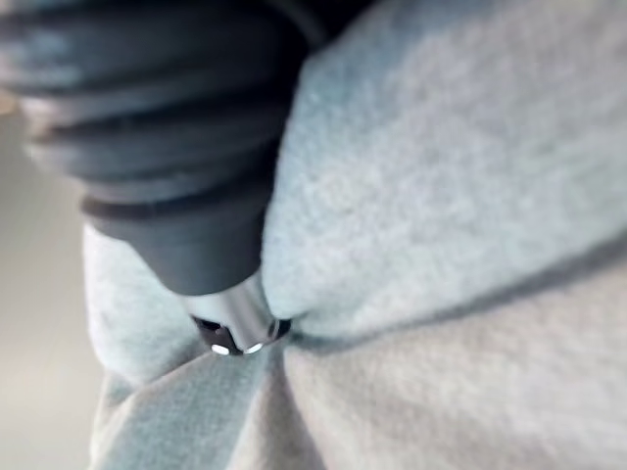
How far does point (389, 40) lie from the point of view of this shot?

The depth is 4.0 cm.

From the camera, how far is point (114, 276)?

It's 8.1 cm away.

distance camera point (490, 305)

4.6 cm from the camera.

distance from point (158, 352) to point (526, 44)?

Roughly 11.0 cm in a straight line.

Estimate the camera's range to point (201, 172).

Close to 5.1 cm.

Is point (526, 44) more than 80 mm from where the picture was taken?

Nope

